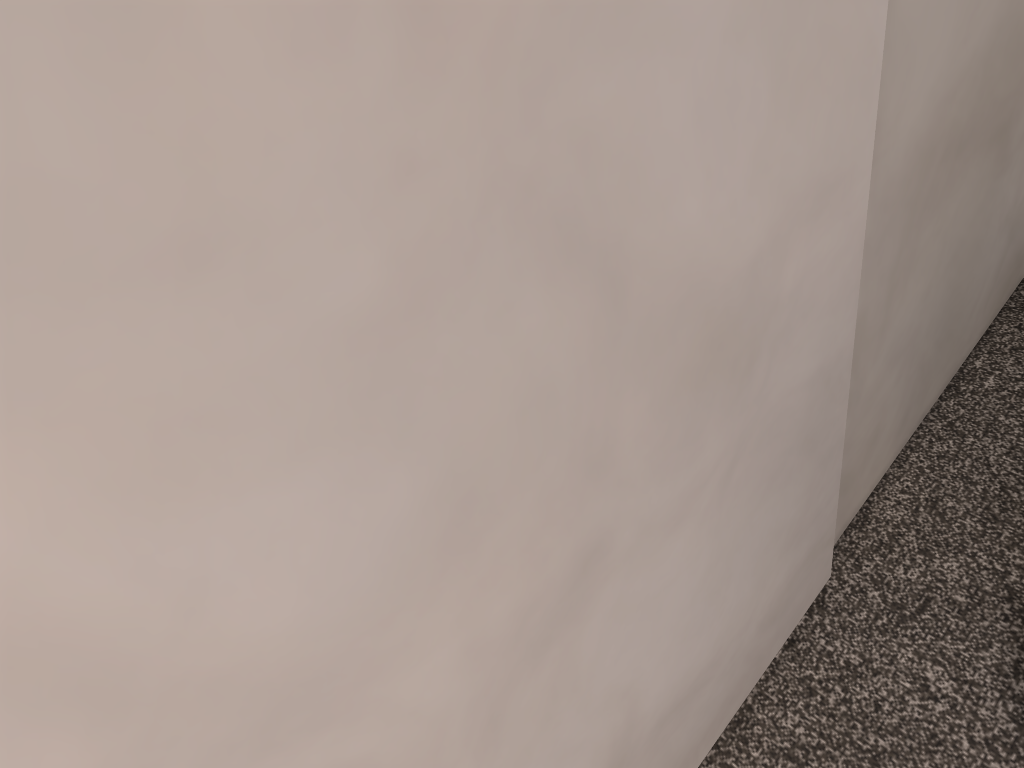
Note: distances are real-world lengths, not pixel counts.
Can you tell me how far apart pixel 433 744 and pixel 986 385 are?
2263 mm

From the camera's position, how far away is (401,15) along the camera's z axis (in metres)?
0.37

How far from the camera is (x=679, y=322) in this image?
2.339 ft

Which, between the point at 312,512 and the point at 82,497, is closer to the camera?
the point at 82,497

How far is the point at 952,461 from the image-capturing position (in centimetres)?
200.0

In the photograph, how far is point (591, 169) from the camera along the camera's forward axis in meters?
0.52

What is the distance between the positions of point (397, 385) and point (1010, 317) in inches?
103.81

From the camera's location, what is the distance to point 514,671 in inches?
30.16

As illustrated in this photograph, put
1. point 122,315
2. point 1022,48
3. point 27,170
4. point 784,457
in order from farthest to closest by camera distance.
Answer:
point 1022,48, point 784,457, point 122,315, point 27,170

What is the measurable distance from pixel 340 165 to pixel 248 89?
64 mm

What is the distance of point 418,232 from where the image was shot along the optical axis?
43.3 cm

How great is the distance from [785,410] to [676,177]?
0.59m

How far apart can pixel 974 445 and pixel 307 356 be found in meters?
2.29

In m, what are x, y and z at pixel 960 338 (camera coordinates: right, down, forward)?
(1.454, -0.147, 2.029)

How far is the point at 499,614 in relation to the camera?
693 millimetres

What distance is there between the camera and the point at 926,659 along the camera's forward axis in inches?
65.79

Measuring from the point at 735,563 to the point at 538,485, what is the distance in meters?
0.71

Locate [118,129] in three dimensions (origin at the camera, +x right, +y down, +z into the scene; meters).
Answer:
(-0.188, -0.121, 0.299)

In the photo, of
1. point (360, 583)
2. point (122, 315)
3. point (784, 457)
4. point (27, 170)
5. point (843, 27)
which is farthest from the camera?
point (784, 457)

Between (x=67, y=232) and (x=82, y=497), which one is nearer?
(x=67, y=232)

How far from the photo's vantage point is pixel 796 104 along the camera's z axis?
70.3 cm

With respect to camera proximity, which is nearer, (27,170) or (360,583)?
(27,170)

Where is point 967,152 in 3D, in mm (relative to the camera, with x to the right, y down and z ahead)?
(977, -496, 1343)
